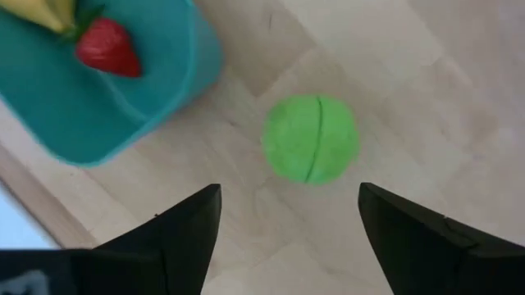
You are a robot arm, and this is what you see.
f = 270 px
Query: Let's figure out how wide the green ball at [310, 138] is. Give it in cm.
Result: I'd say 4.9 cm.
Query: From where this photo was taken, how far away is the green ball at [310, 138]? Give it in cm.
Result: Its depth is about 12.4 cm.
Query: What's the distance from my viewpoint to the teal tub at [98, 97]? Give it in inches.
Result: Roughly 6.8 in.
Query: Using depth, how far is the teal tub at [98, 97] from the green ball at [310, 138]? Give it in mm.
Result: Roughly 140 mm in a straight line.
